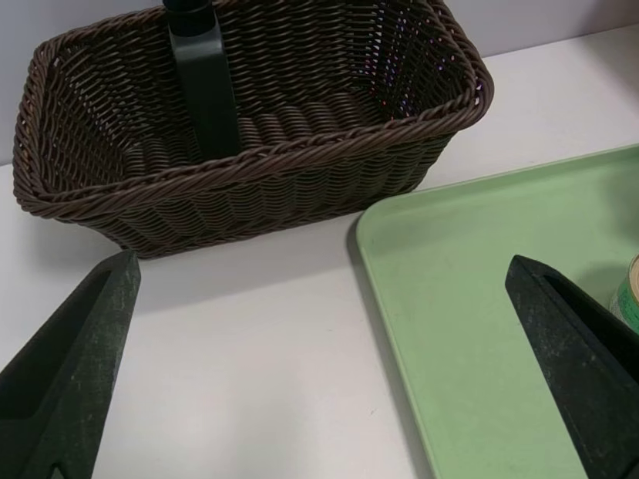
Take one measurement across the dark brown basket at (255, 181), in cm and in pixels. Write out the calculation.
Physical size ≈ 30.1 cm
Edge pixels: (12, 161), (481, 59)
Size in the image = √((481 - 12)² + (161 - 59)²) = 480 px
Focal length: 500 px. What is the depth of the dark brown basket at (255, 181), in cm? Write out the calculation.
Distance = focal length × physical size / size in the image = 500 × 30.1 / 480 = 31.4 cm
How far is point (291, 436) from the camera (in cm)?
28.9
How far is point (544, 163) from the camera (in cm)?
36.8
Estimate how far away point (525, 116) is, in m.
0.42
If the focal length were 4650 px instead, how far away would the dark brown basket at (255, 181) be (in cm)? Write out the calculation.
Distance = focal length × physical size / size in the image = 4650 × 30.1 / 480 = 291.6 cm
